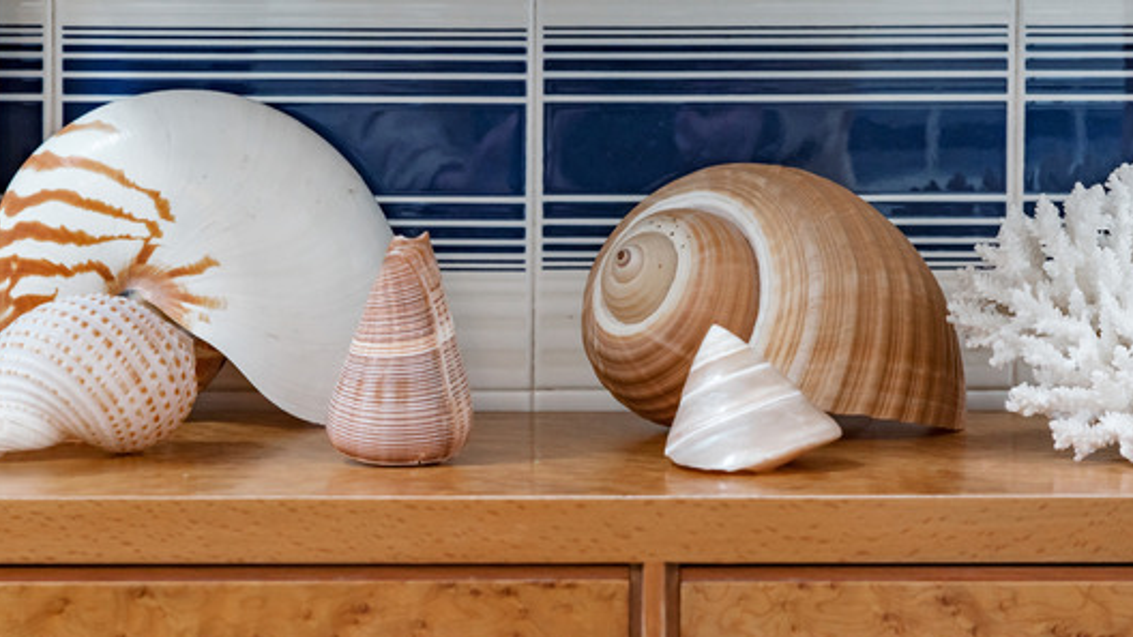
Need depth of the seashell seen at (x=200, y=232) from the camera. -> 0.955 m
